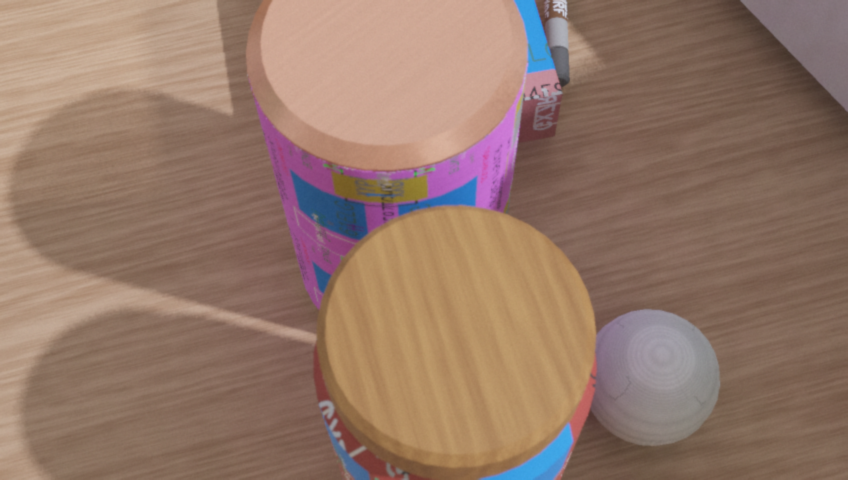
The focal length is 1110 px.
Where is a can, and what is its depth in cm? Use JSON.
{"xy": [384, 113], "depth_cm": 24.7}
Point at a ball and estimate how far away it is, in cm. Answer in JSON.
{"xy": [653, 378], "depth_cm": 30.6}
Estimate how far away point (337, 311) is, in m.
0.221
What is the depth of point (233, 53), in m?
0.402
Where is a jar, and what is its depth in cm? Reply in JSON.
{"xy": [454, 351], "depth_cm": 21.8}
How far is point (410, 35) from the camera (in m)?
0.256
